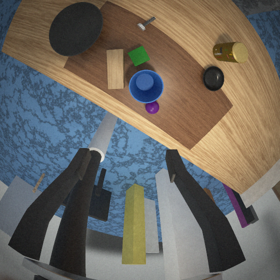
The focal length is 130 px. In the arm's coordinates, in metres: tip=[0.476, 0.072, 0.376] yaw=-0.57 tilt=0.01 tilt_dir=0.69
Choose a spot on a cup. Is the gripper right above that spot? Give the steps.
Cup: at (146, 86)
Where the gripper would land: (135, 89)
Offset right in the picture ~ 0.035 m
Offset up in the picture ~ 0.003 m
Picture right, in the arm's axes = (cos(yaw), sin(yaw)) = (cos(-0.57), sin(-0.57)) = (0.842, -0.540)
Picture up, in the arm's axes = (-sin(yaw), cos(yaw)) = (0.540, 0.842)
Move = offset right * picture right + offset up * picture up = 0.035 * (0.842, -0.540) + 0.003 * (0.540, 0.842) = (0.031, -0.016) m
Goal = tip + move = (0.476, 0.072) + (0.031, -0.016) = (0.507, 0.056) m
Length of the move = sqrt(0.031**2 + (-0.016)**2) = 0.035 m
Lined up (within 0.02 m)? 0.035 >= 0.02, so no
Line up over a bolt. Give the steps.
Bolt: at (145, 23)
Where the gripper would land: (135, 89)
Offset right in the picture ~ 0.028 m
Offset up in the picture ~ 0.214 m
Picture right, in the arm's axes = (cos(yaw), sin(yaw)) = (cos(-0.57), sin(-0.57)) = (0.842, -0.540)
Picture up, in the arm's axes = (-sin(yaw), cos(yaw)) = (0.540, 0.842)
Move = offset right * picture right + offset up * picture up = 0.028 * (0.842, -0.540) + 0.214 * (0.540, 0.842) = (0.139, 0.165) m
Goal = tip + move = (0.476, 0.072) + (0.139, 0.165) = (0.615, 0.237) m
Length of the move = sqrt(0.139**2 + 0.165**2) = 0.216 m
Lined up to begin with (within 0.02 m)? 0.216 >= 0.02, so no
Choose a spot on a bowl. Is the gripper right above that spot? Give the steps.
Bowl: at (213, 78)
Where the gripper would land: (135, 89)
Offset right in the picture ~ 0.280 m
Offset up in the picture ~ 0.057 m
Picture right, in the arm's axes = (cos(yaw), sin(yaw)) = (cos(-0.57), sin(-0.57)) = (0.842, -0.540)
Picture up, in the arm's axes = (-sin(yaw), cos(yaw)) = (0.540, 0.842)
Move = offset right * picture right + offset up * picture up = 0.280 * (0.842, -0.540) + 0.057 * (0.540, 0.842) = (0.267, -0.103) m
Goal = tip + move = (0.476, 0.072) + (0.267, -0.103) = (0.743, -0.031) m
Length of the move = sqrt(0.267**2 + (-0.103)**2) = 0.286 m
Lined up (within 0.02 m)? 0.286 >= 0.02, so no
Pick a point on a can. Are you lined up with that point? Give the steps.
Can: at (231, 52)
Where the gripper would land: (135, 89)
Offset right in the picture ~ 0.263 m
Offset up in the picture ~ 0.152 m
Picture right, in the arm's axes = (cos(yaw), sin(yaw)) = (cos(-0.57), sin(-0.57)) = (0.842, -0.540)
Picture up, in the arm's axes = (-sin(yaw), cos(yaw)) = (0.540, 0.842)
Move = offset right * picture right + offset up * picture up = 0.263 * (0.842, -0.540) + 0.152 * (0.540, 0.842) = (0.304, -0.014) m
Goal = tip + move = (0.476, 0.072) + (0.304, -0.014) = (0.780, 0.058) m
Length of the move = sqrt(0.304**2 + (-0.014)**2) = 0.304 m
Lined up (within 0.02 m)? 0.304 >= 0.02, so no
